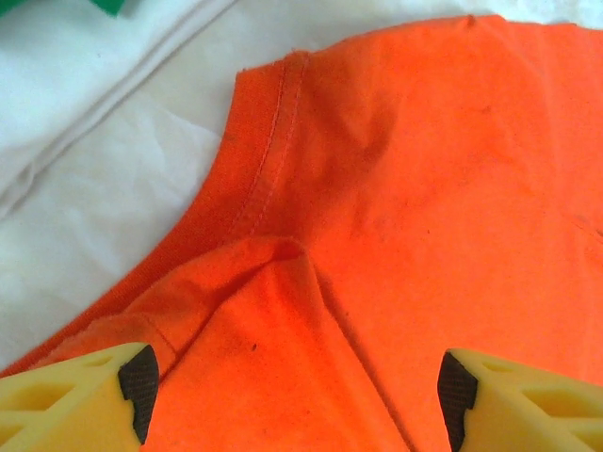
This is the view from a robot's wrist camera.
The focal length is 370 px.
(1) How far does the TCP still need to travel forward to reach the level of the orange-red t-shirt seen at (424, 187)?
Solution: 11.4 centimetres
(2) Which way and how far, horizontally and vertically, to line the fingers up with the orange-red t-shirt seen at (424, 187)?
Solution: 6.6 centimetres right / 0.7 centimetres up
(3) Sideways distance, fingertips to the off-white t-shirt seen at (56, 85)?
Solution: 7.4 centimetres left
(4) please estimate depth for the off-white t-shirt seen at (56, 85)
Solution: 11.2 centimetres
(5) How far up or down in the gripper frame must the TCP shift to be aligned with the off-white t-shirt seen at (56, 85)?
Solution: 6.2 centimetres up
